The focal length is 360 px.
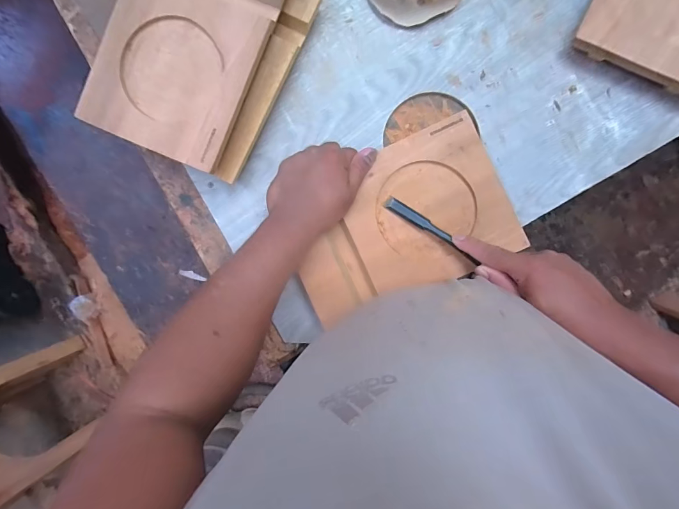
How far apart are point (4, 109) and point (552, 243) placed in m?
2.12

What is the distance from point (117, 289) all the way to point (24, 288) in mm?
374

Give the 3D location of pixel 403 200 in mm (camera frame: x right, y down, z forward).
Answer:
(74, -63, 423)

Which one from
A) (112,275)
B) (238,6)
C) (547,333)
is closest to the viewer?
(547,333)

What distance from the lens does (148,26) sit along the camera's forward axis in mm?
407

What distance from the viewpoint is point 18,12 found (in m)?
1.39

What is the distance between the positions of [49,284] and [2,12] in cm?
106.7

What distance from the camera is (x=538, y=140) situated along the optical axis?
439 mm

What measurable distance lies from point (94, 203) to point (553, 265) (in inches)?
64.56

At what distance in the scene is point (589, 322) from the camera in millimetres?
320

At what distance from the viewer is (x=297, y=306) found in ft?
1.52

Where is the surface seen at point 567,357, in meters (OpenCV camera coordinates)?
(0.151, 0.068, 0.240)

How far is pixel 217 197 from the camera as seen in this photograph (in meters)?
0.47

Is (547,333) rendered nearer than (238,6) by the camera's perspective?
Yes

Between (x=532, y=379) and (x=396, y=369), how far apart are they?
82 millimetres

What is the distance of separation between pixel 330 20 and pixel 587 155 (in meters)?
0.36

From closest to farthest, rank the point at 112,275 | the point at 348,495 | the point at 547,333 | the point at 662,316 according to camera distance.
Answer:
1. the point at 348,495
2. the point at 547,333
3. the point at 662,316
4. the point at 112,275

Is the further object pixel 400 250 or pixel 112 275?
pixel 112 275

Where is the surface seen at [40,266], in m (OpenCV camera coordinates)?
(-1.193, 0.050, 1.449)

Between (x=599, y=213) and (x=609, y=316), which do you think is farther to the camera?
(x=599, y=213)

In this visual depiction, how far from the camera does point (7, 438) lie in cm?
138.5

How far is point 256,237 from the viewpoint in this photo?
1.231 feet

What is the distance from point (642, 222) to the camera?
126.2cm
